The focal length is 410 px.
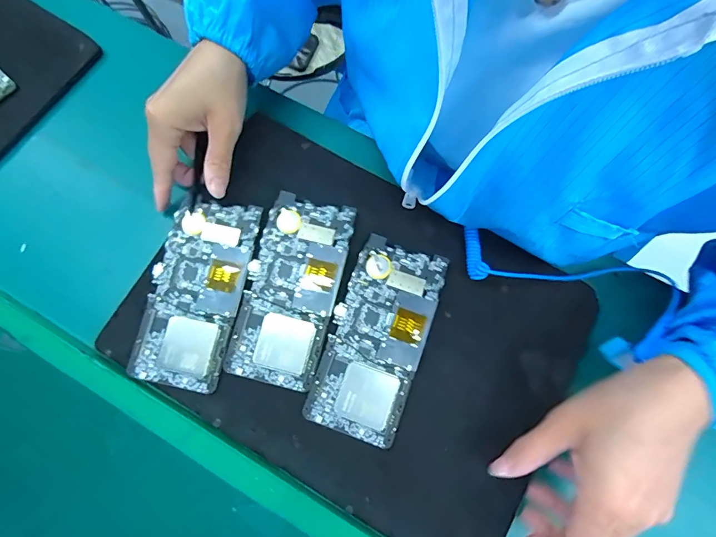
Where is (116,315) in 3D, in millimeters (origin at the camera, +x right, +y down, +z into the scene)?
(-200, 39, 337)

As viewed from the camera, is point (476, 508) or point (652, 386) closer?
point (652, 386)

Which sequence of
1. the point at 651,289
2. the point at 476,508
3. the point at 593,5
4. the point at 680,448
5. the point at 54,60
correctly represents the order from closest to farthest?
the point at 593,5
the point at 680,448
the point at 476,508
the point at 651,289
the point at 54,60

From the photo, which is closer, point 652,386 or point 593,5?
point 593,5

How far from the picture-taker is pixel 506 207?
11.04 inches

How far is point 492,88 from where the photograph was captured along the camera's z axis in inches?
9.72

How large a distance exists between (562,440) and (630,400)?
0.156 ft

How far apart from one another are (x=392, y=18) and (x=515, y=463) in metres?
0.30

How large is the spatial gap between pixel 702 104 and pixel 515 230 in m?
0.12

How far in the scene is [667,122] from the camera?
0.20m

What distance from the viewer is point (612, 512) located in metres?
0.23

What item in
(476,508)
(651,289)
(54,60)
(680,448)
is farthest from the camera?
(54,60)

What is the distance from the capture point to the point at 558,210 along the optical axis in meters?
0.26

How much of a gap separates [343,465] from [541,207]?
0.23m

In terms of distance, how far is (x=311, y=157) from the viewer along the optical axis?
1.216 feet

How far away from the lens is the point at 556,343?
0.33 meters

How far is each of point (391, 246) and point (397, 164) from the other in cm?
8.4

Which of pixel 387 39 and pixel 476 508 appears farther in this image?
pixel 476 508

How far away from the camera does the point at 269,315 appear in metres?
0.33

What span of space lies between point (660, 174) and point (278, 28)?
294mm

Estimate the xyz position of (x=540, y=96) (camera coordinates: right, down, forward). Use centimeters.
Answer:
(8.5, -8.0, 19.0)

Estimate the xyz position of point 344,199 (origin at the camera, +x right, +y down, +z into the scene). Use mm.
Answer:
(-12, -63, 372)

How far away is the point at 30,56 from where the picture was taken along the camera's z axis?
15.50 inches
